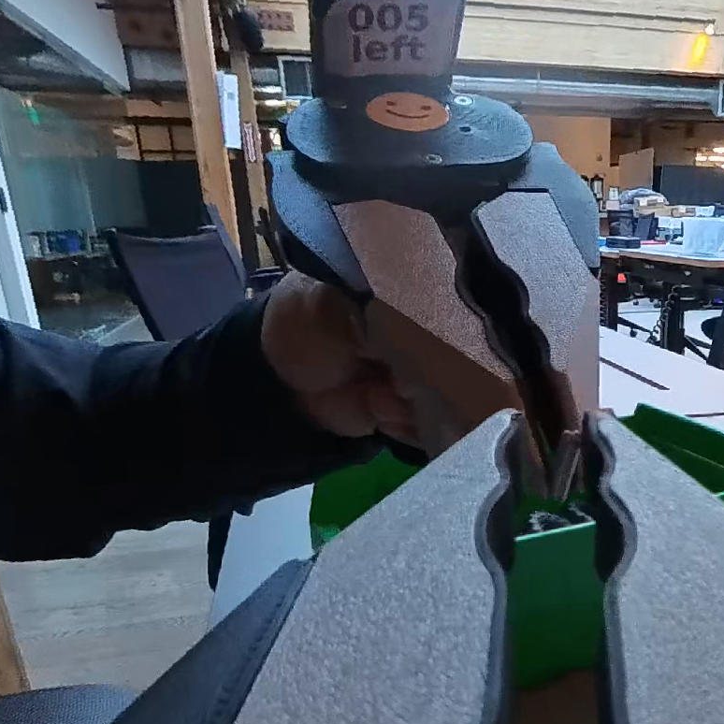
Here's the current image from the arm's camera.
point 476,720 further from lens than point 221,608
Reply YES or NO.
NO.
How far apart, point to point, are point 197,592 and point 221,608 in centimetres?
About 183.8 centimeters.
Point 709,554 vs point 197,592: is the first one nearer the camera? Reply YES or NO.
YES.
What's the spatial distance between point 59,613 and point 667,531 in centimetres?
About 241.0 centimeters.
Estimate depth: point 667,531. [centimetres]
About 9.2 centimeters.
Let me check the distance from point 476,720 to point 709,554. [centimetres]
About 3.9 centimeters.
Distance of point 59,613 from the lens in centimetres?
About 224.7 centimeters.
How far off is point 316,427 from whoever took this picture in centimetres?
About 33.6 centimeters.
